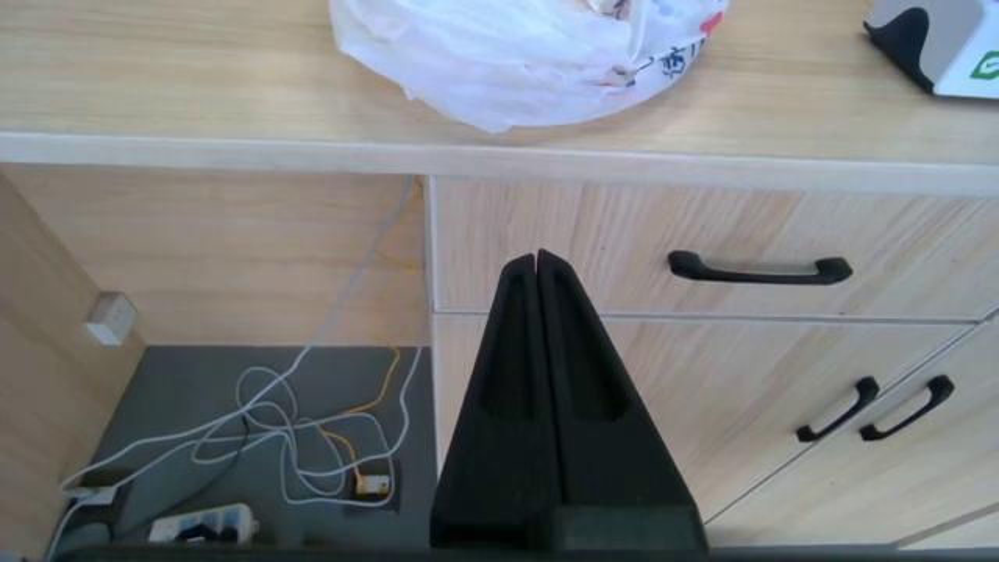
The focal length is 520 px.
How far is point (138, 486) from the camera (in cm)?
102.1
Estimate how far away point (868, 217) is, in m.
0.322
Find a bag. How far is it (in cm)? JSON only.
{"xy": [517, 53], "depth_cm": 25.6}
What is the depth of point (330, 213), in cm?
92.1
